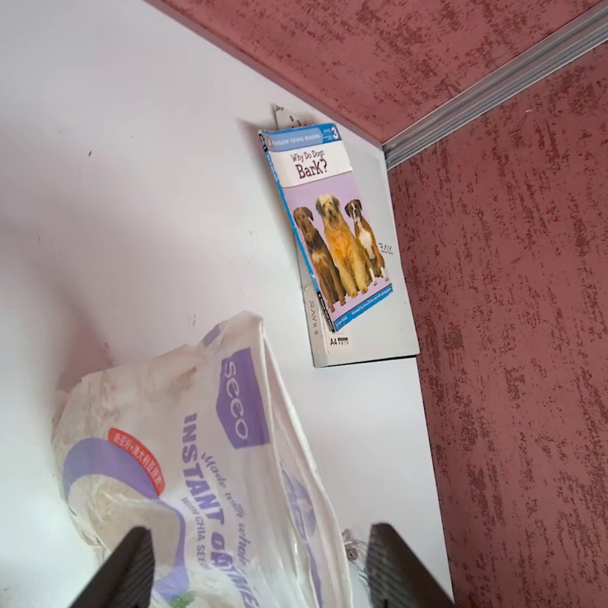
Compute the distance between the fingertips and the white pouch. 8.0 cm
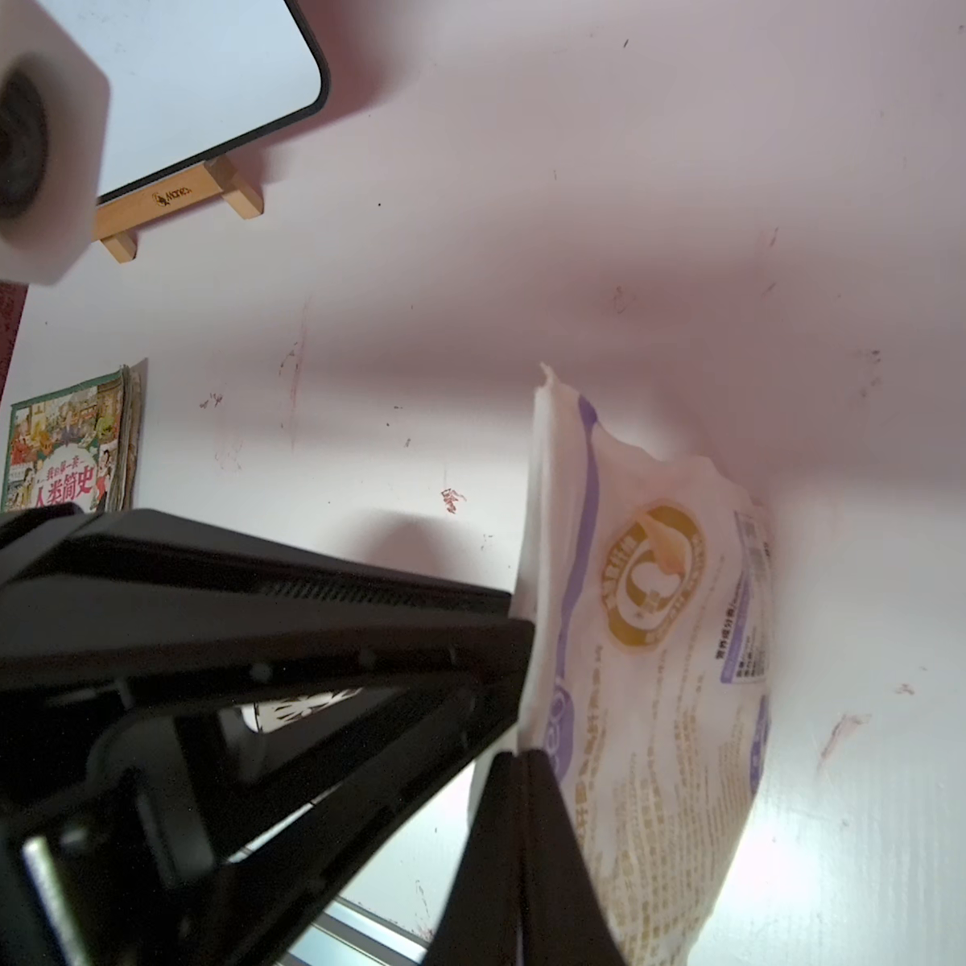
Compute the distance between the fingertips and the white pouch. 5.4 cm
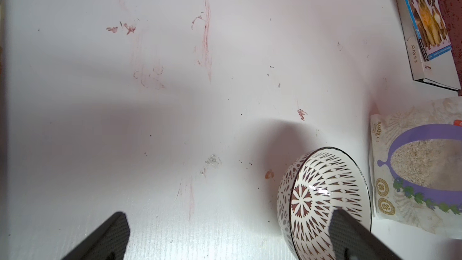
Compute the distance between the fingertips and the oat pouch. 29.7 cm
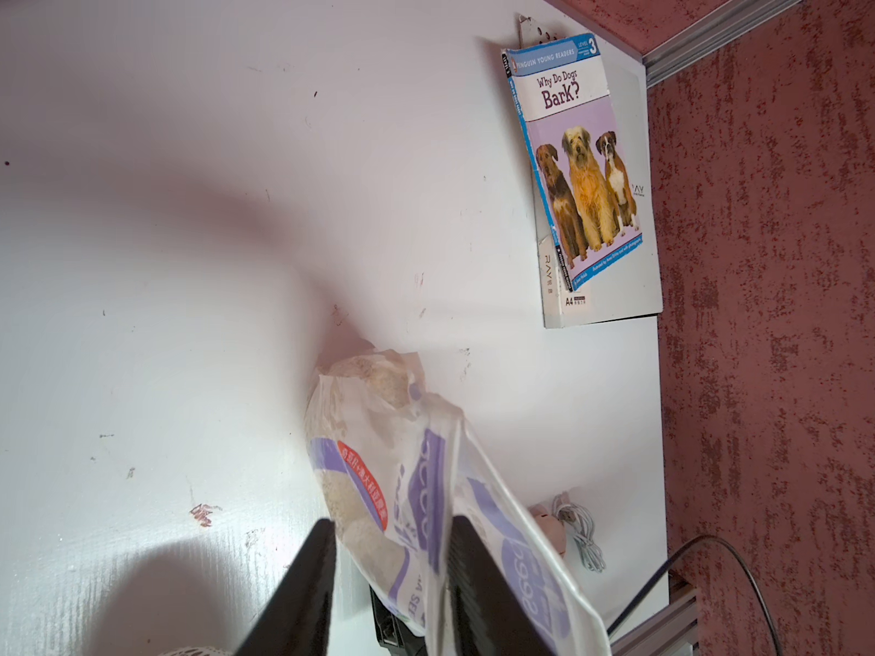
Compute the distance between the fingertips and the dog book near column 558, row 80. 44.3 cm
